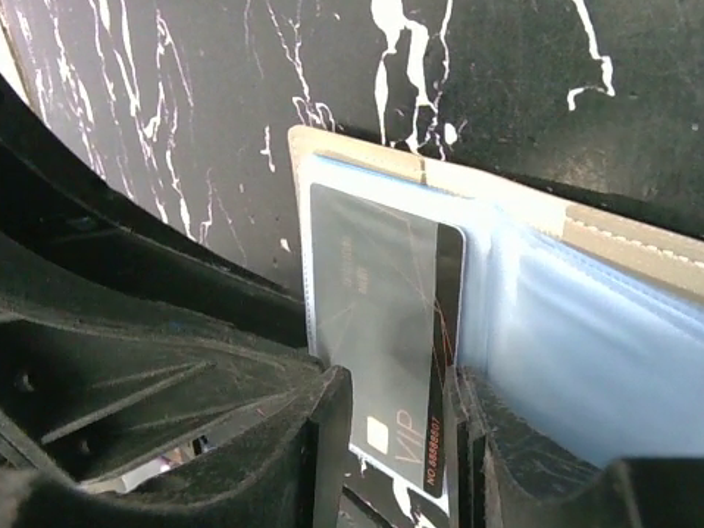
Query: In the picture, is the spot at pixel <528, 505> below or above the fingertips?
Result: below
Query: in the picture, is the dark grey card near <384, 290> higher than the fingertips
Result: yes
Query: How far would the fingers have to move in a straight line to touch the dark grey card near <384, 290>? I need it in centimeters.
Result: 2.4
